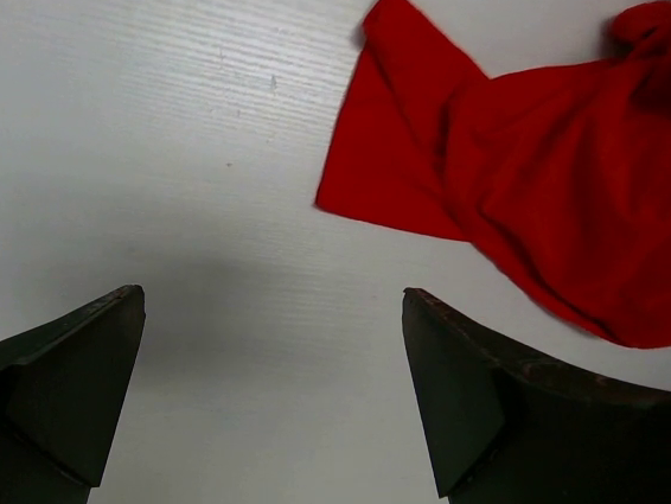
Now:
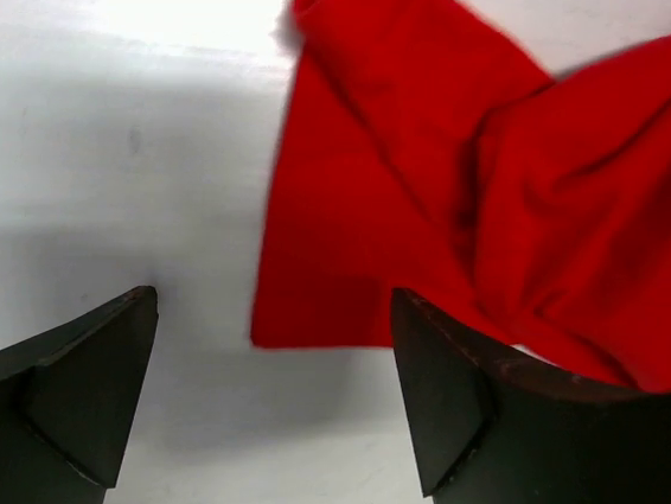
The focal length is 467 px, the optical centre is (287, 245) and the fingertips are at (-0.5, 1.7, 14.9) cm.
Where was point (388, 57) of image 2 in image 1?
[406, 54]
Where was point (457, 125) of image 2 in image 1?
[438, 94]
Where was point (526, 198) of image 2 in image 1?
[473, 137]
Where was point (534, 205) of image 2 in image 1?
[476, 141]
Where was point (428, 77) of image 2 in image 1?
[425, 68]
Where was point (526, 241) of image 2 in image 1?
[472, 161]
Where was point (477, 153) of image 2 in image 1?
[448, 111]
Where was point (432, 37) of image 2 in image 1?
[428, 48]
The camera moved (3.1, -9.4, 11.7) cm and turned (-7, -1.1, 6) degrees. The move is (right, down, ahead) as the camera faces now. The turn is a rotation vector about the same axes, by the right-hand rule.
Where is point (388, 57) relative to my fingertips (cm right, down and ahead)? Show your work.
Same point in image 1: (406, 54)
Lens distortion: small
Without the rotation = (406, 54) rotated by (7, 1.1, -6) degrees = (398, -31)
Parallax in y = -31 − 57 = -88 px
Pixels from centre = -31 − 245 = -276 px
Depth = (focal length × move down − pixels from centre × move ahead) ÷ parallax = (467 × (-9.4) − (-276) × 11.7) ÷ (-88) = (-4389.8 − (-3229.2)) ÷ (-88) = -1160.6 ÷ (-88) = 13.2 cm
Right of the camera = (x − centre x) × depth ÷ focal length = (388 − 287) × 13.2 ÷ 467 = 2.9 cm
Down from the camera = (y − centre y) × depth ÷ focal length = (57 − 245) × 13.2 ÷ 467 = -5.3 cm
Offset = (right, down, depth) − fingertips = (2.9, -5.3, 13.2) − (-0.5, 1.7, 14.9) = (3.4, -7.0, -1.7) cm
Between the fingers? no
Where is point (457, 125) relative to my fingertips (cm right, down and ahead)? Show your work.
Same point in image 1: (438, 94)
Lens distortion: small
Without the rotation = (438, 94) rotated by (7, 1.1, -6) degrees = (435, 10)
Parallax in y = 10 − 125 = -115 px
Pixels from centre = 10 − 245 = -235 px
Depth = (focal length × move down − pixels from centre × move ahead) ÷ parallax = (467 × (-9.4) − (-235) × 11.7) ÷ (-115) = (-4389.8 − (-2749.5)) ÷ (-115) = -1640.3 ÷ (-115) = 14.3 cm
Right of the camera = (x − centre x) × depth ÷ focal length = (457 − 287) × 14.3 ÷ 467 = 5.2 cm
Down from the camera = (y − centre y) × depth ÷ focal length = (125 − 245) × 14.3 ÷ 467 = -3.7 cm
Offset = (right, down, depth) − fingertips = (5.2, -3.7, 14.3) − (-0.5, 1.7, 14.9) = (5.7, -5.4, -0.6) cm
Between the fingers? no
